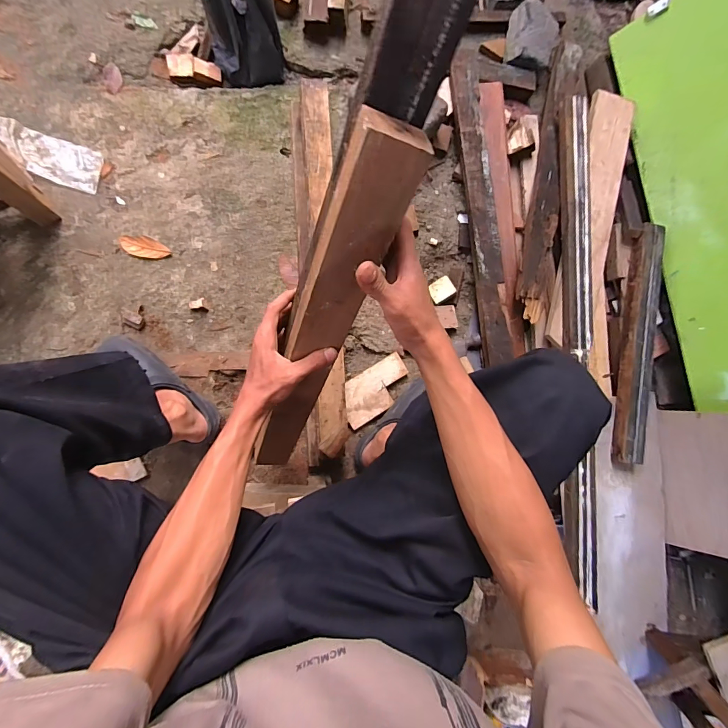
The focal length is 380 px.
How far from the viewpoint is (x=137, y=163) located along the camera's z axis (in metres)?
0.835

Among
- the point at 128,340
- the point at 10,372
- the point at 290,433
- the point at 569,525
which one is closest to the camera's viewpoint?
the point at 10,372

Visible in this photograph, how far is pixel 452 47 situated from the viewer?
0.903ft

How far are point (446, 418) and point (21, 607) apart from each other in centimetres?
42.8

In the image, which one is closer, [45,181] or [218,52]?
[45,181]

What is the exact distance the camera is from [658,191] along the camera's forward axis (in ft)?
3.020

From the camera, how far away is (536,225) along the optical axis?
34.16 inches

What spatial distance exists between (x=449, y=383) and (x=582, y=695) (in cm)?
25.3

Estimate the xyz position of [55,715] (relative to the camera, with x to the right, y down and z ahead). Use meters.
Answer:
(-0.200, 0.228, 0.249)

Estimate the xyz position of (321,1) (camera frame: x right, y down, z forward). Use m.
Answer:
(-0.099, -0.845, 0.893)

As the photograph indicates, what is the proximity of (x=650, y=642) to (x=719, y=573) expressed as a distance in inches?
10.52

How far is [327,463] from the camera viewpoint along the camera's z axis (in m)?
0.882

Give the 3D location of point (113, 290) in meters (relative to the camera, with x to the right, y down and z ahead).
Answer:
(-0.534, -0.156, 0.816)

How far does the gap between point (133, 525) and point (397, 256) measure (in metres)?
0.403

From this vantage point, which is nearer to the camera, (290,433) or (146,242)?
(290,433)

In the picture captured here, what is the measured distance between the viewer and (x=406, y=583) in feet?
1.480

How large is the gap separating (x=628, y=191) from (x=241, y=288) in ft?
3.149

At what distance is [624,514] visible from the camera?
3.046 feet

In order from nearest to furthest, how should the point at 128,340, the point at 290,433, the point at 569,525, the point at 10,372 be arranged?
the point at 10,372
the point at 290,433
the point at 128,340
the point at 569,525

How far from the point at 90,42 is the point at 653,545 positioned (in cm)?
178.1

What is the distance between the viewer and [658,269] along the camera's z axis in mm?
886

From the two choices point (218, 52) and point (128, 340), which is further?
point (218, 52)

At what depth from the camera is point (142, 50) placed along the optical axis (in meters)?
0.862
